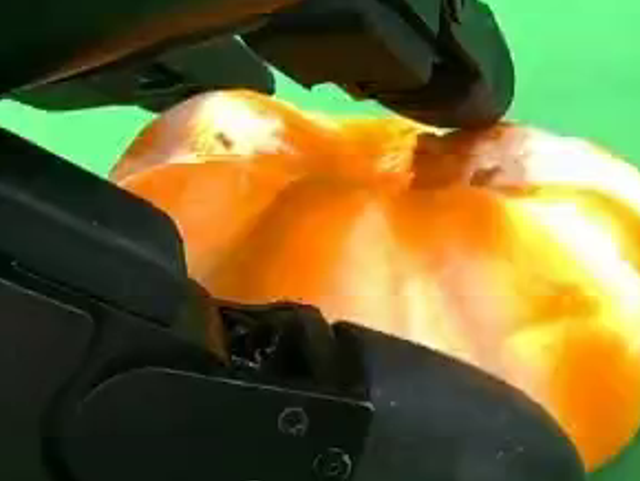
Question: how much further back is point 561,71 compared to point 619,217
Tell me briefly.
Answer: Point 561,71 sits 0.129 m further back.

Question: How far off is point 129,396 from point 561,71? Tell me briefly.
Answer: The distance is about 0.214 m.

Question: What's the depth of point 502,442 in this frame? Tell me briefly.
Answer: 0.097 m or so.

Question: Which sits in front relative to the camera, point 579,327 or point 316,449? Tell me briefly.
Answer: The closer one is point 316,449.

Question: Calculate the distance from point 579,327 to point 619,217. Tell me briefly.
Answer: I get 0.024 m.

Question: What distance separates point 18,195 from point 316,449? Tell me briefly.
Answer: They're about 0.038 m apart.

